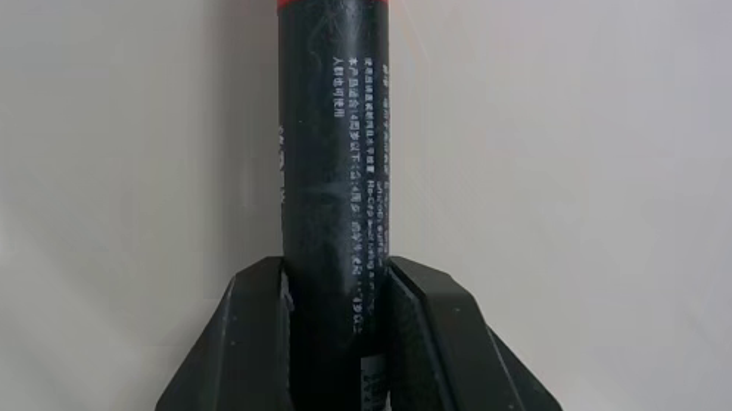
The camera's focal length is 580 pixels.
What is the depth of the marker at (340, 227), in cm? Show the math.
True size ≈ 1.6 cm
Edge pixels: (284, 228), (388, 227)
Size in the image = √((388 − 284)² + (228 − 227)²) = 104 px
Depth = focal length × true size / size in the image = 580 × 1.6 / 104 = 8.9 cm
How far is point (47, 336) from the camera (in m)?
0.108
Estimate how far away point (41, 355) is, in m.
0.108
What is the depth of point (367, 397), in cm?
8.5
